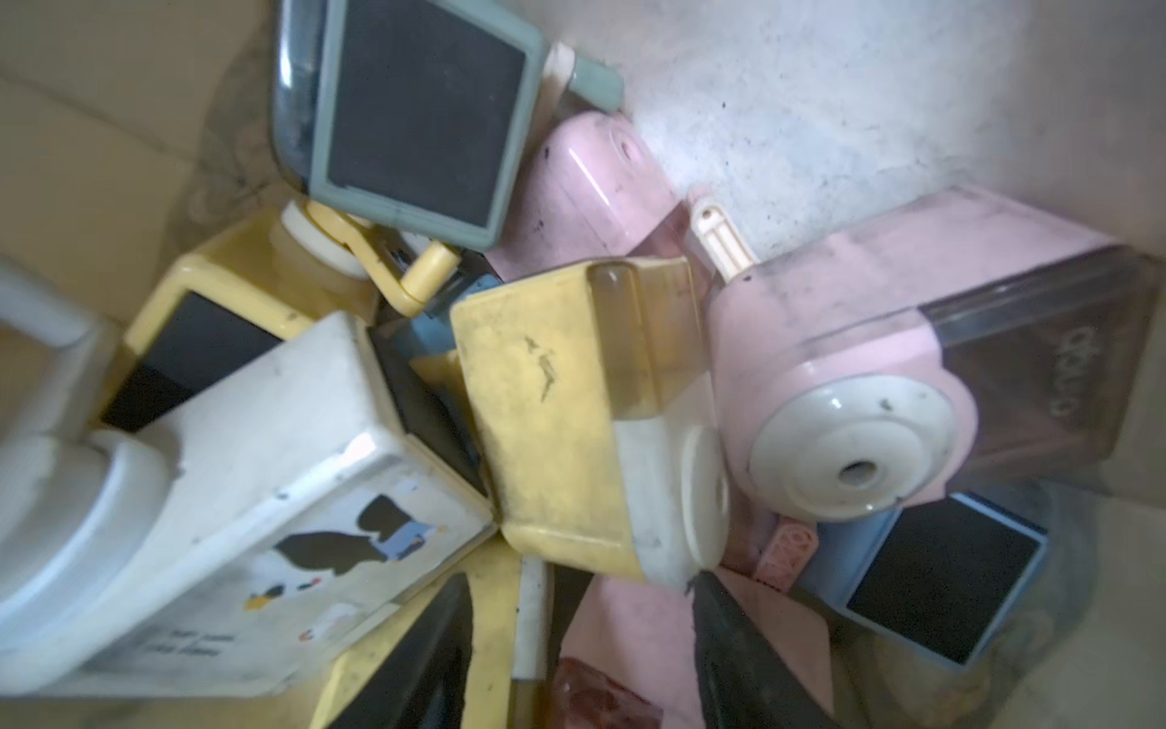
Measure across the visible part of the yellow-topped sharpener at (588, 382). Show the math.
Real size ≈ 7.4 cm
Edge pixels: (565, 267), (627, 577)
Apparent size = √((627 − 565)² + (577 − 267)²) = 316 px
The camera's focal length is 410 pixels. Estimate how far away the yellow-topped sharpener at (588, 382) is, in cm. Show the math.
Depth = focal length × real size ÷ apparent size = 410 × 7.4 ÷ 316 = 9.6 cm
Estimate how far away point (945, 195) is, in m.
0.114
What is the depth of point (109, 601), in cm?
7.4
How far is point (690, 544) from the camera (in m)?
0.100
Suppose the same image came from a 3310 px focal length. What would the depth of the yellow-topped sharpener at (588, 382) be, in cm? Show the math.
Depth = focal length × real size ÷ apparent size = 3310 × 7.4 ÷ 316 = 77.5 cm
